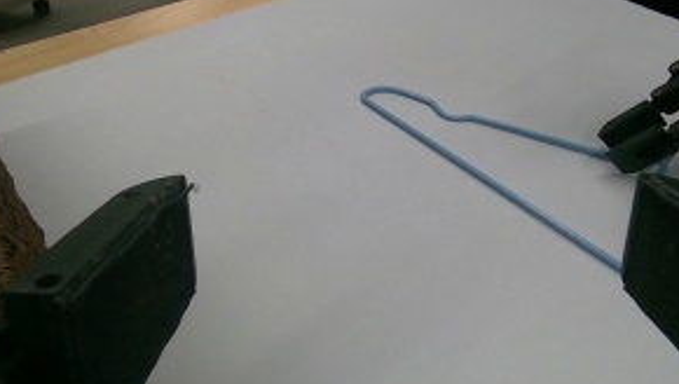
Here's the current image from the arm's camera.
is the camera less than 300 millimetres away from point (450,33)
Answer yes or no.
No
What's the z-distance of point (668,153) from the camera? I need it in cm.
Approximately 32.3 centimetres
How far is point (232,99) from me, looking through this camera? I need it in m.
Approximately 0.396 metres
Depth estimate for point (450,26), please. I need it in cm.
Approximately 49.1 centimetres
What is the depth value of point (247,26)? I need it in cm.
Approximately 47.7 centimetres
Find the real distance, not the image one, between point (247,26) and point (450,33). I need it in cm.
Approximately 19.5 centimetres
